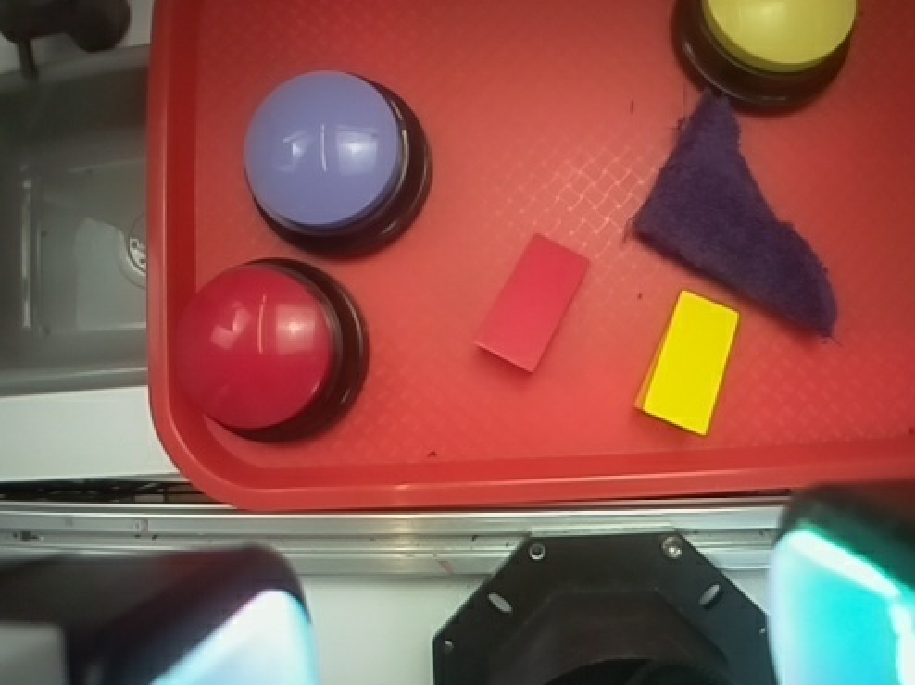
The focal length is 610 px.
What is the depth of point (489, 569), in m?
0.28
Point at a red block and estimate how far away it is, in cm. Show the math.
Pixel: (536, 300)
Endpoints: (504, 287), (562, 319)
Size in the image = √((562 - 504)² + (319 - 287)²) = 66 px
Physical size ≈ 3.0 cm
Distance = focal length · physical size / size in the image = 610 · 3.0 / 66 = 27.7 cm
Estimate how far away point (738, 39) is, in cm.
26.6
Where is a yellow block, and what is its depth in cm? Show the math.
Pixel: (689, 360)
Endpoints: (658, 349), (722, 374)
Size in the image = √((722 - 658)² + (374 - 349)²) = 69 px
Physical size ≈ 3.2 cm
Distance = focal length · physical size / size in the image = 610 · 3.2 / 69 = 28.3 cm
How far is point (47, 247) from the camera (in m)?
0.29
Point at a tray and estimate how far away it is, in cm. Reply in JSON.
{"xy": [191, 136], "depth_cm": 29.4}
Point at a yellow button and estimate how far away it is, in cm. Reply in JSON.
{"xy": [780, 0], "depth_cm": 26.1}
